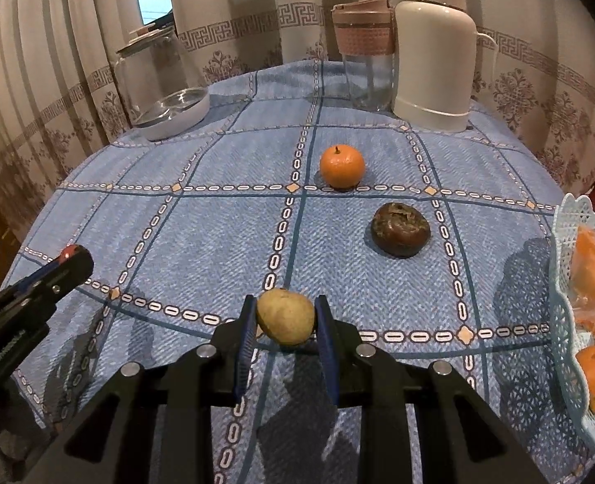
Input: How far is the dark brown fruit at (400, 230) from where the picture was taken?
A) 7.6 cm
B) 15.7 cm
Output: B) 15.7 cm
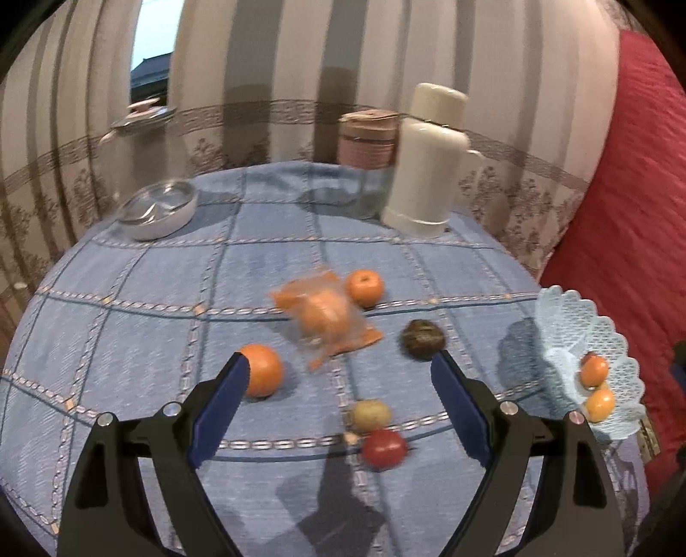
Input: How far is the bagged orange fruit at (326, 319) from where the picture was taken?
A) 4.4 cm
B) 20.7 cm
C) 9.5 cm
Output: B) 20.7 cm
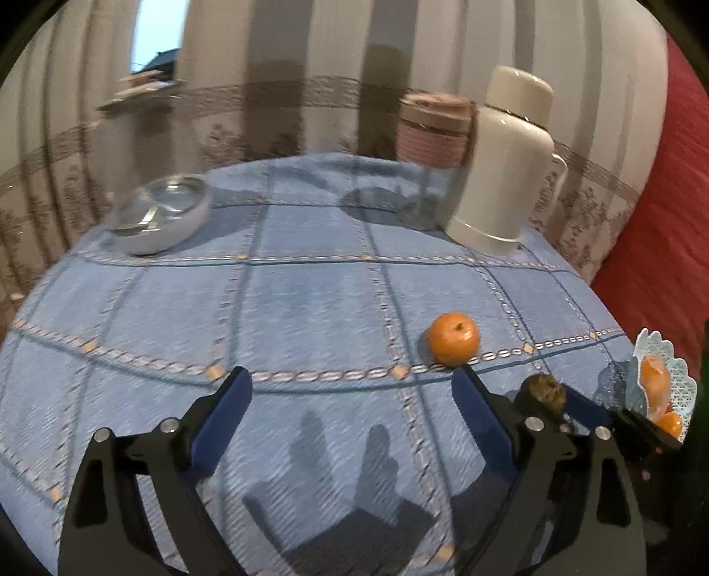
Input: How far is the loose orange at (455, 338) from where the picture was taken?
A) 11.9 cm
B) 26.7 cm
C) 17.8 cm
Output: C) 17.8 cm
